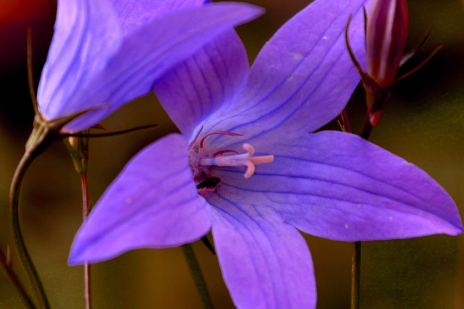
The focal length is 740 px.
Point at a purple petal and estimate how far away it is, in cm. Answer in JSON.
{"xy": [346, 190], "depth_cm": 6.5}
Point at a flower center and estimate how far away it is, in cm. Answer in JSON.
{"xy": [221, 160], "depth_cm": 7.5}
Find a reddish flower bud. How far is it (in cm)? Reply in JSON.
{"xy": [386, 30], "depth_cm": 6.1}
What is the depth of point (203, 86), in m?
0.064
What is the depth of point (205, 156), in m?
0.080
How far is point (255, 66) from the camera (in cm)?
6.8
